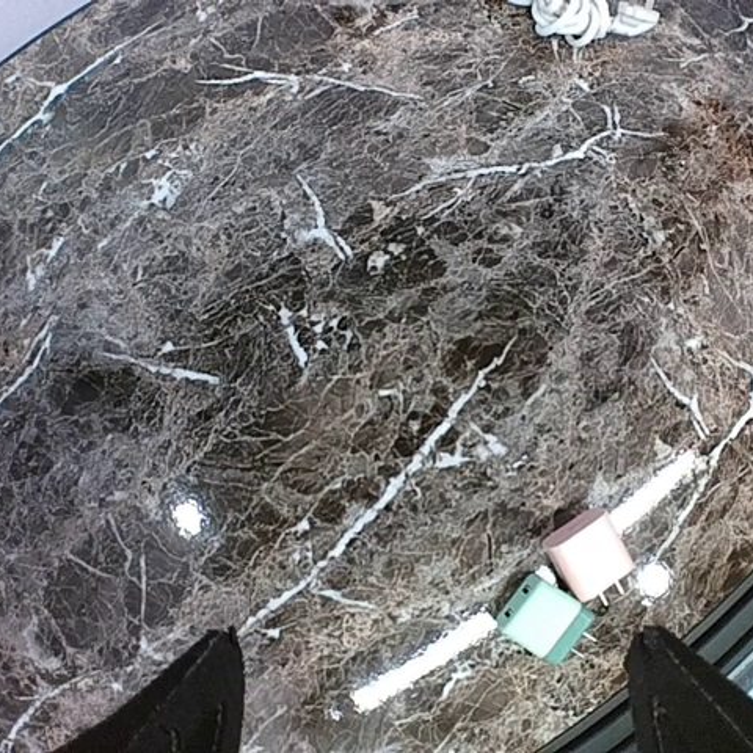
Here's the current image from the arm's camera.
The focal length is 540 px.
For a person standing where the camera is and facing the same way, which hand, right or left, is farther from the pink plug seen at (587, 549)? left
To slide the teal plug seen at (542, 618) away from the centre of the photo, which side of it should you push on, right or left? left
